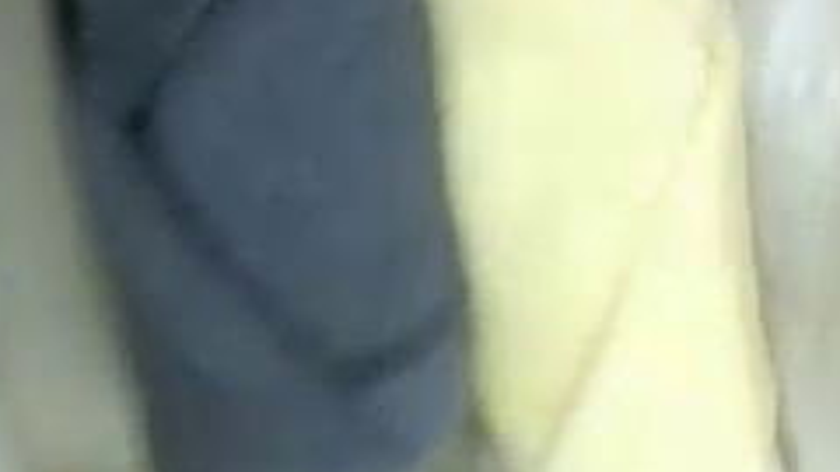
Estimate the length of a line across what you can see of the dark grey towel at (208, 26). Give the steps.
Actual span ≈ 7.6 cm
Opposite edges: (63, 39), (422, 8)
Apparent span = √((422 − 63)² + (39 − 8)²) = 360 px
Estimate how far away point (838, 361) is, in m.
0.324
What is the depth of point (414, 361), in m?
0.289
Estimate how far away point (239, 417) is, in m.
0.278
